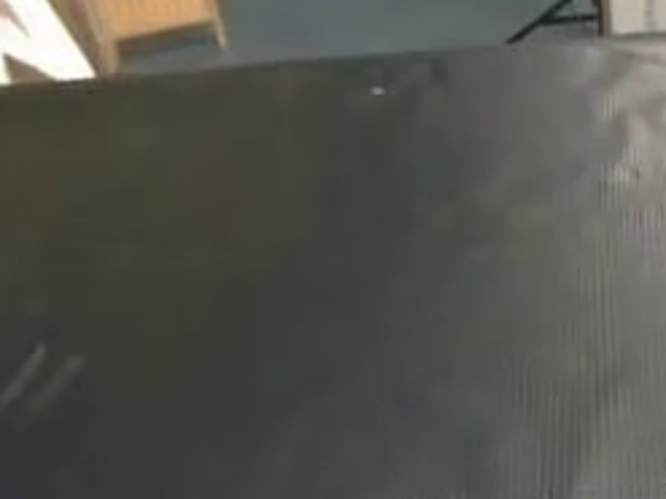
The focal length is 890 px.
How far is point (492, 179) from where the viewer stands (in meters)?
0.39

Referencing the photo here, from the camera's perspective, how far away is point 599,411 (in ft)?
0.87

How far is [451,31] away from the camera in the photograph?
2582 millimetres

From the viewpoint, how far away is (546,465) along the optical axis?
25.4 centimetres

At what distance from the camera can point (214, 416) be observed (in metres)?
0.31

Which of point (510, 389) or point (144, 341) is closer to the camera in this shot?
point (510, 389)

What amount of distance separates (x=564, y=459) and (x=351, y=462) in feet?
0.22

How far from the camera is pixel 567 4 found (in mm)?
2216

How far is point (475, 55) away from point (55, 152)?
0.745ft

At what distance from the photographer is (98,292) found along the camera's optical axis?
38.6cm

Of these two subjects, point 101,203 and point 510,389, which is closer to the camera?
point 510,389

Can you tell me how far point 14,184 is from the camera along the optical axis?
0.48 metres

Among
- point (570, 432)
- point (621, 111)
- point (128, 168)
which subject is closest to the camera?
point (570, 432)

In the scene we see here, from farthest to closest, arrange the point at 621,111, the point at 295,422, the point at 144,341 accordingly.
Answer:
the point at 621,111 → the point at 144,341 → the point at 295,422

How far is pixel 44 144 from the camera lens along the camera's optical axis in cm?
51.2

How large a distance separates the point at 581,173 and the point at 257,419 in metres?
0.17

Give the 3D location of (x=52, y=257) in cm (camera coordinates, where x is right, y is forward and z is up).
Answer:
(-11.9, 41.7, -0.5)

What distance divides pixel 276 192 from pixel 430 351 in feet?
0.46

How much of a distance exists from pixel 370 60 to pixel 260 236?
0.548 ft

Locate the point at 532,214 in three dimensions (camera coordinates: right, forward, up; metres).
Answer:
(0.082, 0.359, 0.014)

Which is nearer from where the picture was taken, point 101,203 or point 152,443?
point 152,443

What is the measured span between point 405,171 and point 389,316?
0.10 m

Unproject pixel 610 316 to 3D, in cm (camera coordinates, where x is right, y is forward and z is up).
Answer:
(9.7, 29.9, -2.3)
